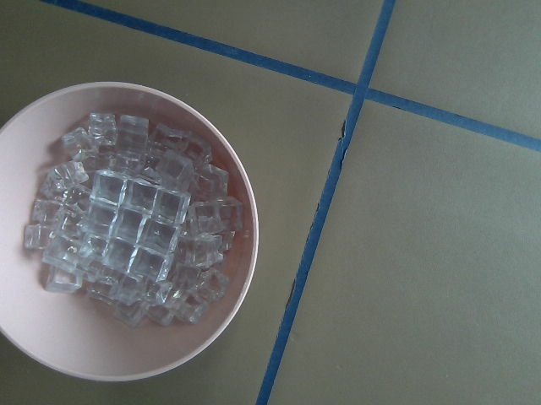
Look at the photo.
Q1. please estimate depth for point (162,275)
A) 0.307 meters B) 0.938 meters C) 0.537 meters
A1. A)

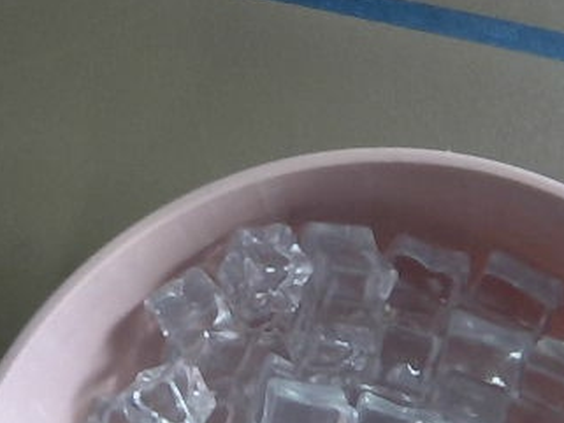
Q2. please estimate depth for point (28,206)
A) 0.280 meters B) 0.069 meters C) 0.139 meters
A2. A)

